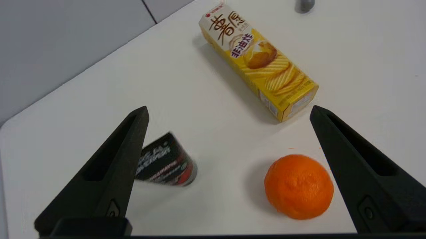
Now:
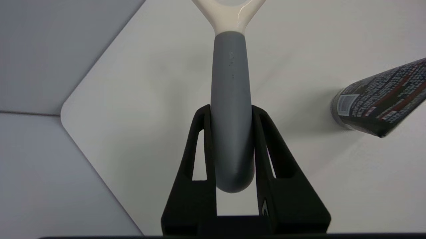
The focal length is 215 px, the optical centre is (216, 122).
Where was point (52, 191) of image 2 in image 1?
out of view
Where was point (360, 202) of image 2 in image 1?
out of view
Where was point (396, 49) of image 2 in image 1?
[215, 138]
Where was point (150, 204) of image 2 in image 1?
[23, 220]
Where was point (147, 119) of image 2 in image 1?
[53, 150]
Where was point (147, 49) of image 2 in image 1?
[75, 101]
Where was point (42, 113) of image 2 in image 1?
out of view
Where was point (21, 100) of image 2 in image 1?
out of view
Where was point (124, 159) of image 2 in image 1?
[23, 177]
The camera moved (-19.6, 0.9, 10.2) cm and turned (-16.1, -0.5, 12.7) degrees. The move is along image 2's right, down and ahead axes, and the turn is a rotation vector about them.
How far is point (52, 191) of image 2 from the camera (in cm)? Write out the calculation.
In image 1: out of view, so can't triangulate
Estimated depth ≈ 24.8 cm
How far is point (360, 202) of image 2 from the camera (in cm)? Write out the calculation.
In image 1: out of view, so can't triangulate
Estimated depth ≈ 23.3 cm
